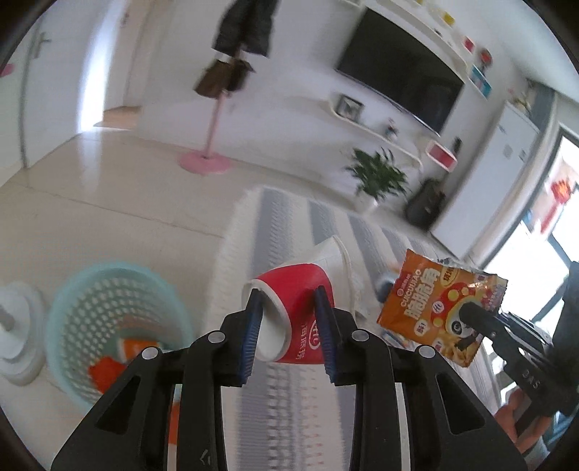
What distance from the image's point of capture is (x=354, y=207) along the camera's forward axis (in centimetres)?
169.7

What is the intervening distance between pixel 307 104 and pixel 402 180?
88.6cm

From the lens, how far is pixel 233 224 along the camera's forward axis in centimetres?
43.4

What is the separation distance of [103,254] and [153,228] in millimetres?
258

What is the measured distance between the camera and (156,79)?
1113 mm

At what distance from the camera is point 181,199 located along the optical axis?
1033 millimetres

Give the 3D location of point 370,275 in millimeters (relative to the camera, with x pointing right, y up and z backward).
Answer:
(166, -74, -438)

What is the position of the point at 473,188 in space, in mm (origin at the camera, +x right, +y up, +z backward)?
(1731, 475, -1526)

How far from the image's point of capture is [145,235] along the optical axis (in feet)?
2.555

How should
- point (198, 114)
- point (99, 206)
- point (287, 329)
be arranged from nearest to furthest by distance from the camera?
1. point (287, 329)
2. point (99, 206)
3. point (198, 114)

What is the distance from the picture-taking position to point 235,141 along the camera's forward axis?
153.8 centimetres

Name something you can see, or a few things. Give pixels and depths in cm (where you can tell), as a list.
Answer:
- red-and-white paper cup (300, 308): 10.8 cm
- turquoise mesh basket (72, 290)

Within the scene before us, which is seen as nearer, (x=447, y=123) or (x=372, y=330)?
(x=372, y=330)

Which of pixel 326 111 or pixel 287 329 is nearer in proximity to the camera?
pixel 287 329

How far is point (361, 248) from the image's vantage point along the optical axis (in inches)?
19.70

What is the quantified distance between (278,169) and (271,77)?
72.7cm

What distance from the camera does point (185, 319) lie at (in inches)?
11.66

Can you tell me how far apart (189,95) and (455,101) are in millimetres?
2151
